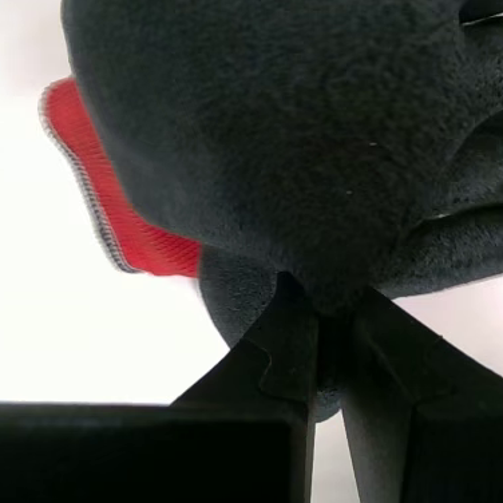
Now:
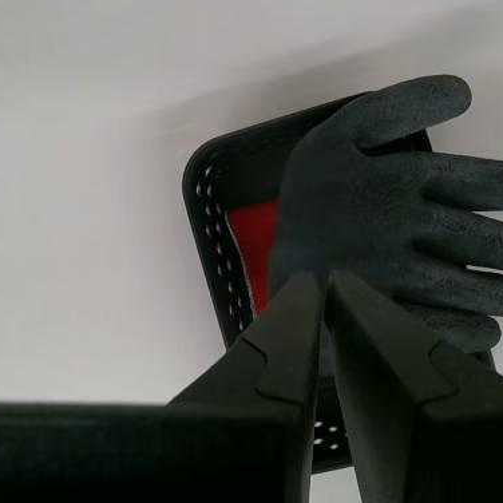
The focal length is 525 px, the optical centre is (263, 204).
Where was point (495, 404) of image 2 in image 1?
on the gripper
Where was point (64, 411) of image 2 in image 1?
on the gripper
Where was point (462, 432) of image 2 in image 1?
on the gripper
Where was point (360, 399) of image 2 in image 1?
on the gripper
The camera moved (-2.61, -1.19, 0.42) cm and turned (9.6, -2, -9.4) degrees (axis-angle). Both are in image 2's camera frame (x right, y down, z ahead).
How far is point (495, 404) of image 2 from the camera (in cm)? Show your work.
In image 1: it moves with the camera, so can't triangulate
Estimated depth ≈ 5.6 cm
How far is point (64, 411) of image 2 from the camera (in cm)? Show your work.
In image 1: it moves with the camera, so can't triangulate
Estimated depth ≈ 3.4 cm
